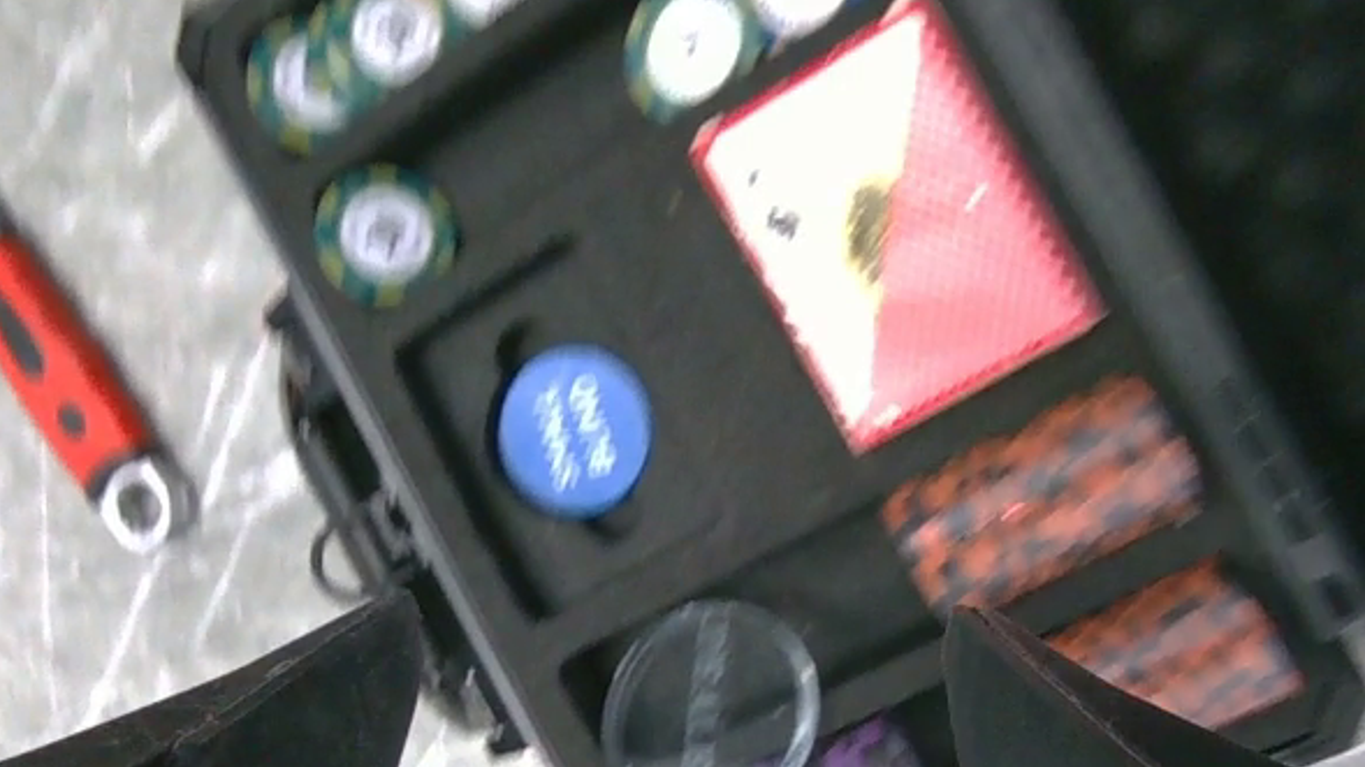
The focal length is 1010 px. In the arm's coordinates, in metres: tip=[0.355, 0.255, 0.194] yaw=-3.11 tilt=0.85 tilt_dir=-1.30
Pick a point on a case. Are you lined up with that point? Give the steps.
Case: at (599, 260)
Going straight down, the gripper lands at: (829, 537)
Gap right in the image ≈ -0.060 m
Gap up in the image ≈ 0.077 m
Image right, in the arm's axes = (cos(yaw), sin(yaw)) = (cos(-3.11), sin(-3.11)) = (-1.000, -0.032)
Image up, in the arm's axes = (-sin(yaw), cos(yaw)) = (0.032, -1.000)
Move = gap right · image right + gap up · image up = -0.060 · (-1.000, -0.032) + 0.077 · (0.032, -1.000) = (0.062, -0.075) m
Target = tip + move = (0.355, 0.255) + (0.062, -0.075) = (0.417, 0.180) m
Length of the move = √(0.062² + (-0.075)²) = 0.097 m
Lined up (within 0.02 m)? 0.097 ≥ 0.02, so no
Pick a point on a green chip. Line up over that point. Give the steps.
Green chip: at (388, 237)
Going straight down, the gripper lands at: (829, 537)
Gap right in the image ≈ -0.128 m
Gap up in the image ≈ 0.088 m
Image right, in the arm's axes = (cos(yaw), sin(yaw)) = (cos(-3.11), sin(-3.11)) = (-1.000, -0.032)
Image up, in the arm's axes = (-sin(yaw), cos(yaw)) = (0.032, -1.000)
Move = gap right · image right + gap up · image up = -0.128 · (-1.000, -0.032) + 0.088 · (0.032, -1.000) = (0.131, -0.084) m
Target = tip + move = (0.355, 0.255) + (0.131, -0.084) = (0.486, 0.171) m
Length of the move = √(0.131² + (-0.084)²) = 0.156 m
Lined up before moving (within 0.02 m)? 0.156 ≥ 0.02, so no
